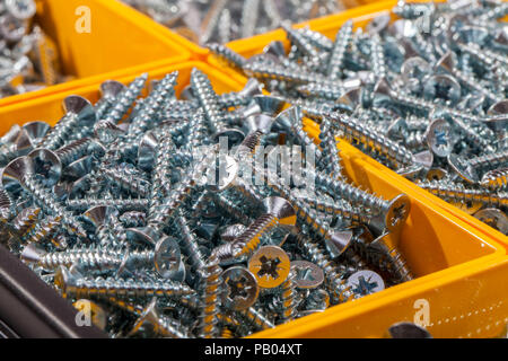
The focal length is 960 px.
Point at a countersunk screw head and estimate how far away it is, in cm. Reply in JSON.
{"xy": [239, 288], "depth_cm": 19.2}
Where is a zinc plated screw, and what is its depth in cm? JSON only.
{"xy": [116, 287], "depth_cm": 18.7}
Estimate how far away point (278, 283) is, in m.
0.193
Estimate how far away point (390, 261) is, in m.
0.215
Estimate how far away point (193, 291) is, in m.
0.192
